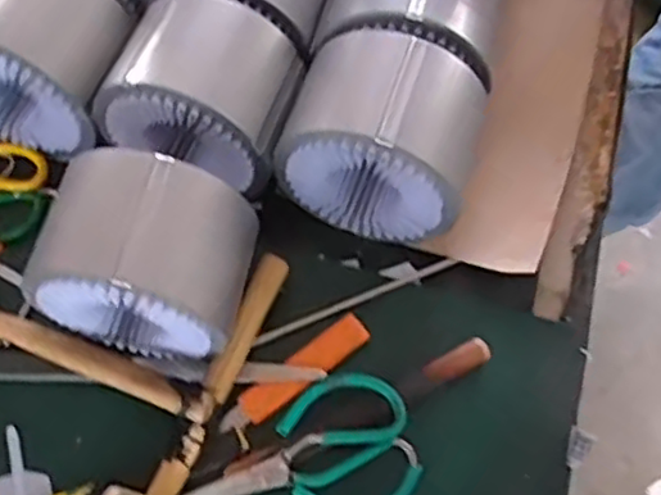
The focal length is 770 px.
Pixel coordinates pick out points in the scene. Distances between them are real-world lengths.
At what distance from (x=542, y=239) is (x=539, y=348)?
0.10m

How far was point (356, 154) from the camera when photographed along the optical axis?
22.92 inches

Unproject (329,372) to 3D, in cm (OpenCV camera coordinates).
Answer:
(-0.1, 10.1, 62.7)

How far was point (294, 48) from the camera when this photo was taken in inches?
25.62

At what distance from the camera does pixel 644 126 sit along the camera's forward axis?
105.3 cm

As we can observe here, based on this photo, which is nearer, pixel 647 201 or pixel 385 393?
pixel 385 393

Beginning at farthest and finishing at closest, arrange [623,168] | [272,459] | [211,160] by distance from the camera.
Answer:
1. [623,168]
2. [211,160]
3. [272,459]

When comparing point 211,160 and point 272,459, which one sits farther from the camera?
point 211,160

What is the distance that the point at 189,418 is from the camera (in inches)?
22.79

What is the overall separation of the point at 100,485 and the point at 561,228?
1.493 ft

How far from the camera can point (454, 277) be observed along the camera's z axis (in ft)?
2.24

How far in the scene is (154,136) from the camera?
645 millimetres

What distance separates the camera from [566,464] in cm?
62.7

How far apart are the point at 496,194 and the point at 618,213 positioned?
17.08 inches

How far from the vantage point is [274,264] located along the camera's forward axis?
65.4 centimetres

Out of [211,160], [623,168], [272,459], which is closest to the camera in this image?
[272,459]

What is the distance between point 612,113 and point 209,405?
19.09 inches

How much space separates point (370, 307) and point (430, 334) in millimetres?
55

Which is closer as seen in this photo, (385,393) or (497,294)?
(385,393)

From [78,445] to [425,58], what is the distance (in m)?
0.41

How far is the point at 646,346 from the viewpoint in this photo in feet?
4.94

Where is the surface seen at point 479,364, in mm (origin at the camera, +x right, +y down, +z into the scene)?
(121, 96, 638)

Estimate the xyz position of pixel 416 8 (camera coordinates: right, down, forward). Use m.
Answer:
(0.070, -0.194, 0.625)
